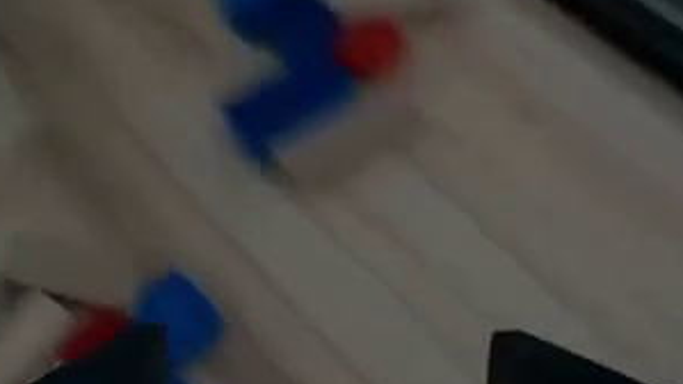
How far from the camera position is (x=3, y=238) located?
374 mm

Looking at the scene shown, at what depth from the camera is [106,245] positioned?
37.2 centimetres

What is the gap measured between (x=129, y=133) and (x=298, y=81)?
9.8cm

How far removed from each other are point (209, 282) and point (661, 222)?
223mm

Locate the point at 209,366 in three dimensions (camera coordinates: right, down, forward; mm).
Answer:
(-63, 83, 345)

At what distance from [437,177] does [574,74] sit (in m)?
0.098

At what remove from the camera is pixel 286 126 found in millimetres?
378

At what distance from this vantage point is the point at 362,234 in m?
0.375

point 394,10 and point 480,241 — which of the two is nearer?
point 480,241

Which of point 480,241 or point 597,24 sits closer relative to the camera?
point 480,241

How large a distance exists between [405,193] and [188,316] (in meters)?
0.127

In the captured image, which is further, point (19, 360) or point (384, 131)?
point (384, 131)

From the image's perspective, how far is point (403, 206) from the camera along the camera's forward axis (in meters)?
0.382

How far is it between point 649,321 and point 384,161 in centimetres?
14.7

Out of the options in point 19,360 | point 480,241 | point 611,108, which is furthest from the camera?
point 611,108

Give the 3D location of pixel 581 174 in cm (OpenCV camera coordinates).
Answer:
(12.0, -0.8, 38.9)

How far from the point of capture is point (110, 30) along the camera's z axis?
432 millimetres

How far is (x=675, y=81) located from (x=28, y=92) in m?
0.353

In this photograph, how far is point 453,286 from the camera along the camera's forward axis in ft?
1.190

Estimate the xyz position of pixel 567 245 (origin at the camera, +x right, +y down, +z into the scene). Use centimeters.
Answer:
(10.9, 2.6, 37.2)

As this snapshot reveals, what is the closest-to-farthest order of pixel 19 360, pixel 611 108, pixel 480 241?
pixel 19 360 < pixel 480 241 < pixel 611 108

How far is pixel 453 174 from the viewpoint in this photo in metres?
0.389

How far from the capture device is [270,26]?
1.334ft
